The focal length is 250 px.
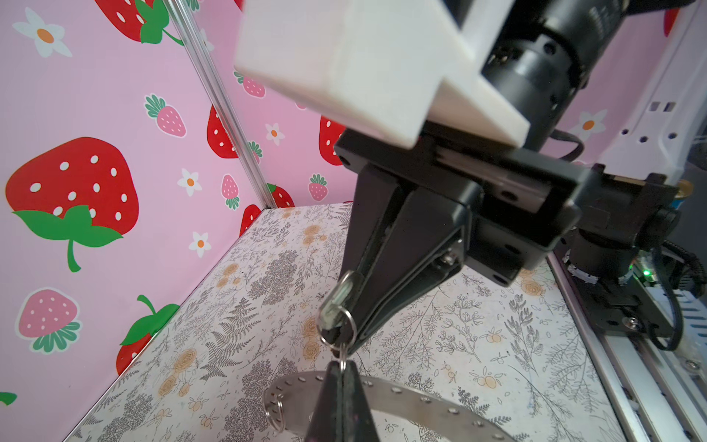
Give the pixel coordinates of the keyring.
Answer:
[353, 324]

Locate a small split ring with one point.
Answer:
[276,409]

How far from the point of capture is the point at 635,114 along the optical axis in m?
0.266

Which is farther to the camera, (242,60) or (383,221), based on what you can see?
(383,221)

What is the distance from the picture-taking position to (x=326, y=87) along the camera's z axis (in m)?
0.037

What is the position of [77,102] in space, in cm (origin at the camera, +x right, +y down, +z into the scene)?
(-47.0, -21.5, 43.7)

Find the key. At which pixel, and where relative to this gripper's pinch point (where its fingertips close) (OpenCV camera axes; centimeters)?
(336, 302), offset (-0.2, -2.1, 1.7)

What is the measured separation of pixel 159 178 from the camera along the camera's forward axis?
55.9cm

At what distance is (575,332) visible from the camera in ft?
1.036

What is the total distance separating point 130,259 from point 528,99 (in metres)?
0.656

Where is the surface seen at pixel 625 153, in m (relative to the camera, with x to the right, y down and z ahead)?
(0.308, -0.080, 0.269)

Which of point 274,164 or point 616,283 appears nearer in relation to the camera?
point 616,283

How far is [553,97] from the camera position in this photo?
0.107 metres

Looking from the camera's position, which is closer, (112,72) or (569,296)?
(569,296)

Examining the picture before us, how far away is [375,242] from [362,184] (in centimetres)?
2.5

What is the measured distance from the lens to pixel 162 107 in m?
0.568

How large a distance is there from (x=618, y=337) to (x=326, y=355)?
0.373 metres

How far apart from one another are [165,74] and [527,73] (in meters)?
0.738

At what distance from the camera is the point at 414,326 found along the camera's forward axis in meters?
0.377

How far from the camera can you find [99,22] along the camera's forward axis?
468 millimetres
